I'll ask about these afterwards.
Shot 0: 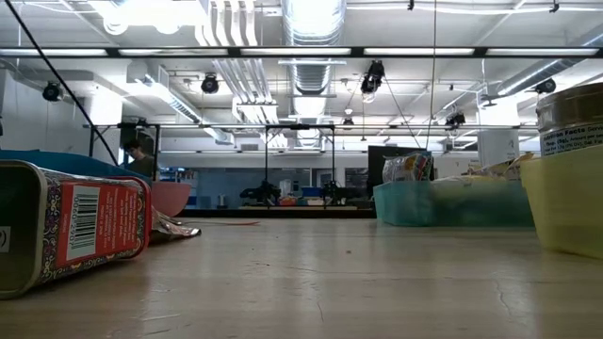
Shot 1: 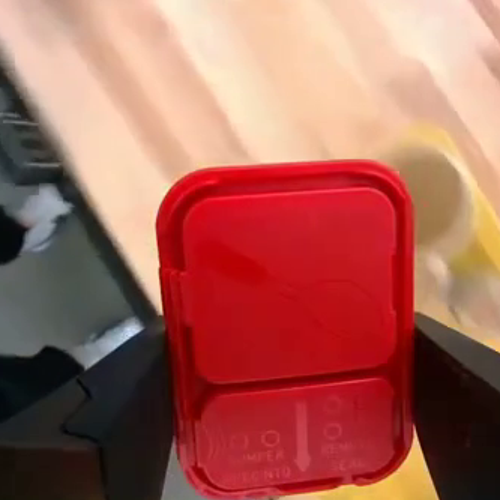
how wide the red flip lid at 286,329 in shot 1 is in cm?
about 4.6 cm
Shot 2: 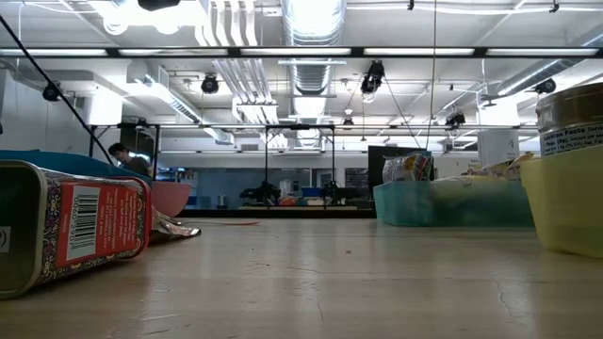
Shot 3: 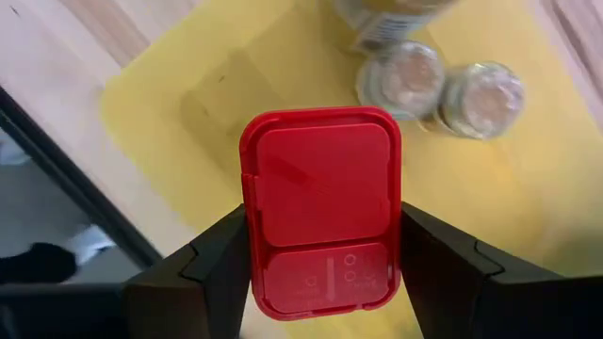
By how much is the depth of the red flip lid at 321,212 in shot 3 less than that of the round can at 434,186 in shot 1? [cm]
14.5 cm
